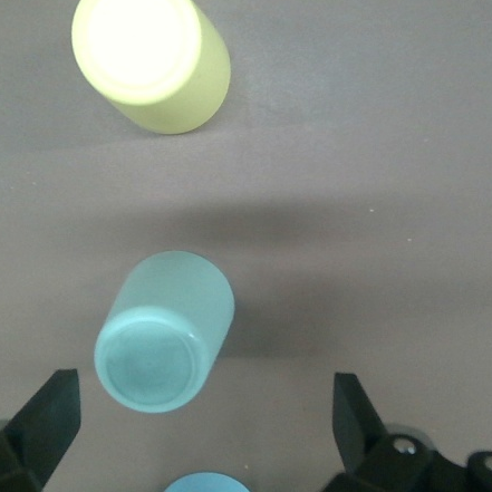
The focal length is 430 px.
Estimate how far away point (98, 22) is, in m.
0.180
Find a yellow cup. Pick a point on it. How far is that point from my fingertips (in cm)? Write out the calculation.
Where the fingertips would meet: at (210, 383), depth ≈ 16.4 cm
Yellow cup: at (148, 50), depth ≈ 18.2 cm
Ahead = object depth − fingertip depth = 18.2 − 16.4 = 1.8 cm
Right of the fingertips ≈ -2.7 cm
Down from the fingertips ≈ -13.4 cm
Distance = √(ahead² + right² + down²) = √(1.8² + (-2.7)² + (-13.4)²) = 13.8 cm
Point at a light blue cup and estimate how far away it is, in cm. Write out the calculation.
Position in the image: (163, 333)
Edges: (112, 307), (215, 356)
Apparent size = √((215 − 112)² + (356 − 307)²) = 114 px
Physical size ≈ 5.6 cm
Distance from the camera = focal length × physical size ÷ apparent size = 430 × 5.6 ÷ 114 = 21.1 cm
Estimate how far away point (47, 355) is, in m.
0.296
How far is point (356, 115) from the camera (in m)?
0.267
